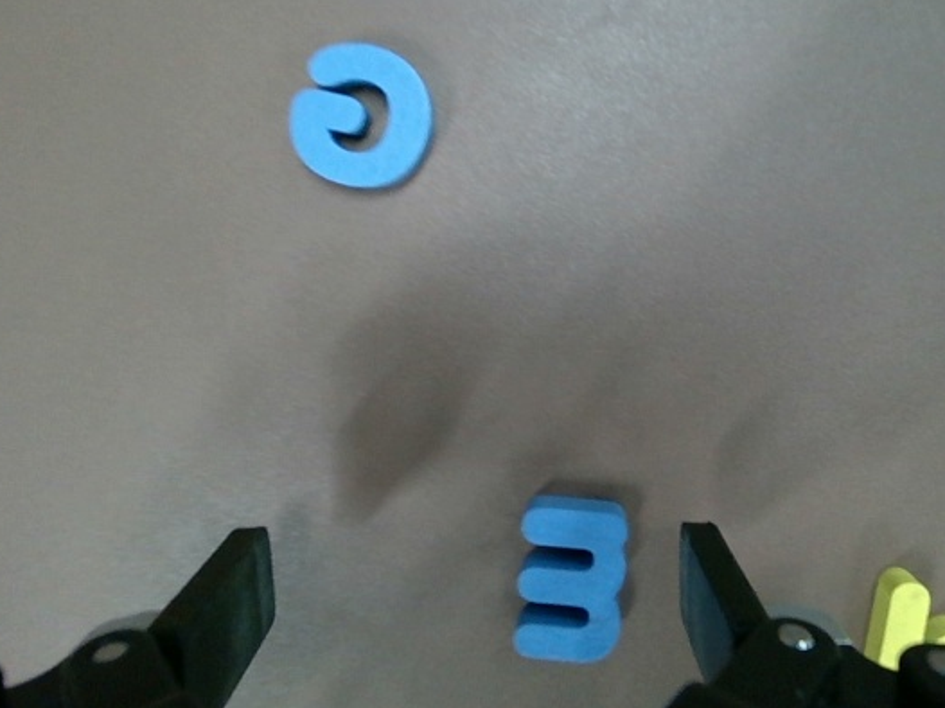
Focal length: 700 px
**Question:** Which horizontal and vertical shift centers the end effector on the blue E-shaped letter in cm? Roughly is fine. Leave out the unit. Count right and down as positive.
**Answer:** (2, 1)

